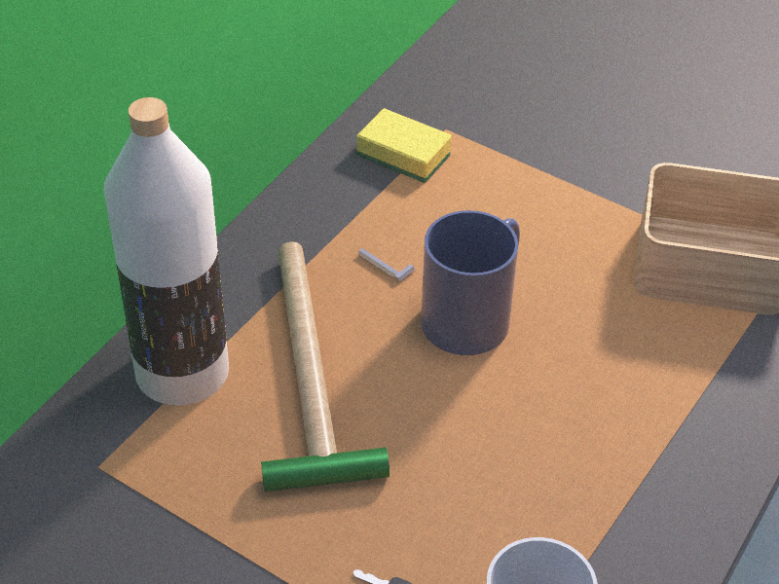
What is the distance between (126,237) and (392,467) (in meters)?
0.313

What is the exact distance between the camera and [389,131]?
155.6cm

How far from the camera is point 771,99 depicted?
65.21 inches

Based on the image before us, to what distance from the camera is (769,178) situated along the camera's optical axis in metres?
1.444

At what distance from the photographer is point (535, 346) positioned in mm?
1380

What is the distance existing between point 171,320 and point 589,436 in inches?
15.37

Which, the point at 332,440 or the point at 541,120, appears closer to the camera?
the point at 332,440

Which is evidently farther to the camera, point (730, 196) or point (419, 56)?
point (419, 56)

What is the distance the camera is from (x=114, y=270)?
1.708 meters

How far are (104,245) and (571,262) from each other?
21.94 inches

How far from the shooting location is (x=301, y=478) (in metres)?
1.241

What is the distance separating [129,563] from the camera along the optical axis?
47.37 inches

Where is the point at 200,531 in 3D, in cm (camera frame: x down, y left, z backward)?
(20.5, 16.2, -122.6)

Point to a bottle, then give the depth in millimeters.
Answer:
(167,261), 1190 millimeters

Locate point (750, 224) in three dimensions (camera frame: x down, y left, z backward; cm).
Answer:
(-7.0, -37.5, -149.0)

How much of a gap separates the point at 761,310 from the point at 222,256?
542 millimetres

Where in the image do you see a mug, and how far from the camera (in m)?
[468,298], 1.314 m

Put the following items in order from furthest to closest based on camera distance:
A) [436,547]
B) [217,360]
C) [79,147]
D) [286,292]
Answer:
[79,147], [286,292], [217,360], [436,547]

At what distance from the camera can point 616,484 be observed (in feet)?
4.157
